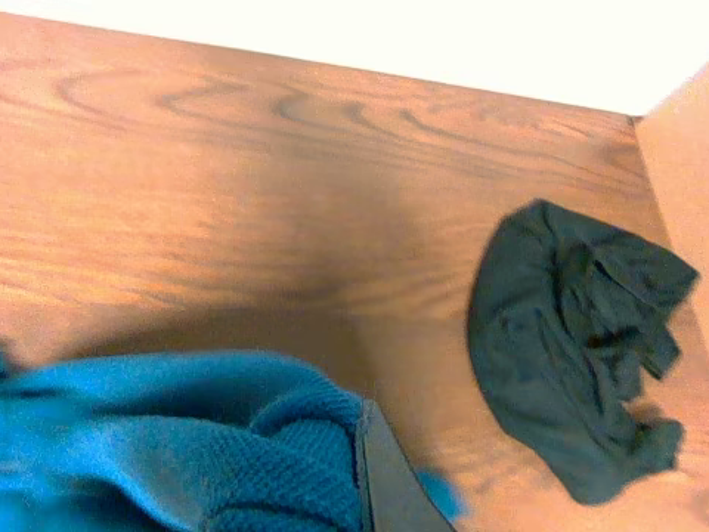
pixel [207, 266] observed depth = 485 mm.
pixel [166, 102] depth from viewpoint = 546 mm.
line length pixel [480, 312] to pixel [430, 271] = 73 mm.
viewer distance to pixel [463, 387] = 509 mm.
